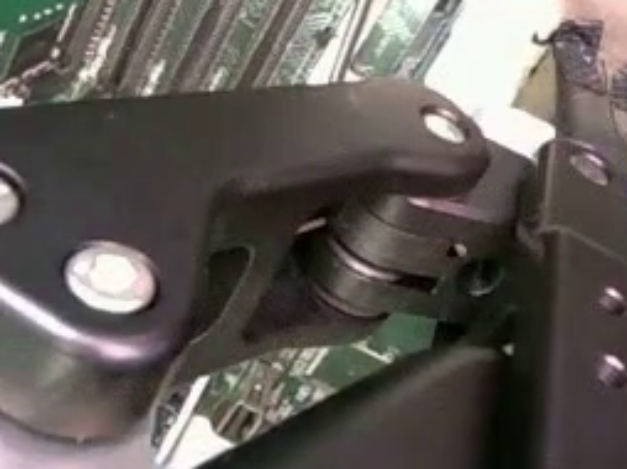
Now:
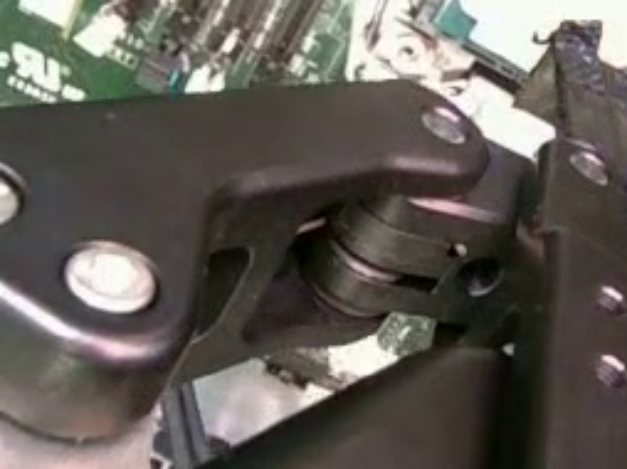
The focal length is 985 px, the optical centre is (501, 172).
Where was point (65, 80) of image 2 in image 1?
out of view
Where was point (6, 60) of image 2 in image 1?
out of view
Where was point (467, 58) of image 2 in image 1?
hidden
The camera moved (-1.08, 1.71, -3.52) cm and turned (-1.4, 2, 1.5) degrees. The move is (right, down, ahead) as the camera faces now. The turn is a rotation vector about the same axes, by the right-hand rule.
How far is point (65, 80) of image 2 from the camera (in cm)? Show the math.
Same point in image 1: out of view, so can't triangulate
Depth by eye ≈ 22.5 cm
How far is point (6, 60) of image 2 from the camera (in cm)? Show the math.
Same point in image 1: out of view, so can't triangulate
Depth by eye ≈ 22.3 cm
